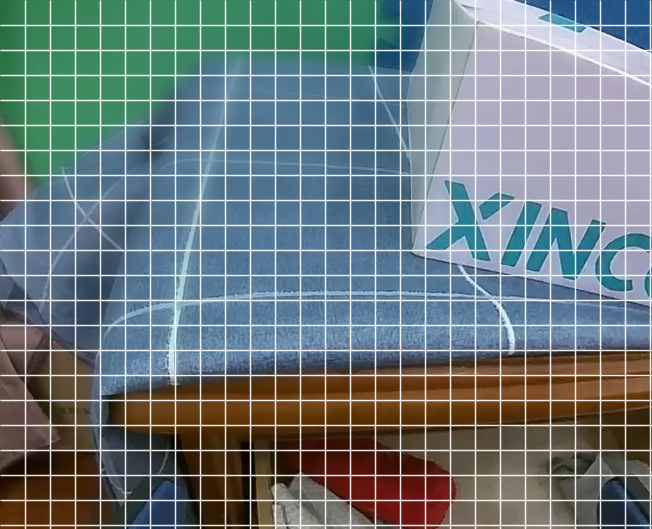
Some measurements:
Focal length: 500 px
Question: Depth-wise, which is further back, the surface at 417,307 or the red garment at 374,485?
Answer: Between the surface at 417,307 and the red garment at 374,485, the greater distance from the camera belongs to the red garment at 374,485.

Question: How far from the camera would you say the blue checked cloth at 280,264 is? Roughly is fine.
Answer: In camera coordinates, the blue checked cloth at 280,264 has a depth of 0.21 m.

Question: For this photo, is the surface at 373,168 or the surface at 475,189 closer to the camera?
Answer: Out of the surface at 373,168 and the surface at 475,189, closest to the camera is the surface at 475,189.

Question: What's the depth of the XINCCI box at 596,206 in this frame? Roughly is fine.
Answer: The depth of the XINCCI box at 596,206 is 0.20 m.

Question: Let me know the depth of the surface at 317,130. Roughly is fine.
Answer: From the viewpoint of this photo, the surface at 317,130 is 0.34 m away.

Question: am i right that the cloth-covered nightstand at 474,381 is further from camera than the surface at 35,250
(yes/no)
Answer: No.

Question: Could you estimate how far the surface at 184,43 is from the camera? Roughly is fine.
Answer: The surface at 184,43 is at a depth of 0.51 m.

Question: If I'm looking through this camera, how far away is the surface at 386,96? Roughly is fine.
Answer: The distance between the lens and the surface at 386,96 is 0.42 m.

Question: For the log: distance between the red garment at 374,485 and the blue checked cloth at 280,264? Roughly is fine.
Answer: The straight-line distance between the red garment at 374,485 and the blue checked cloth at 280,264 is 0.20 m.

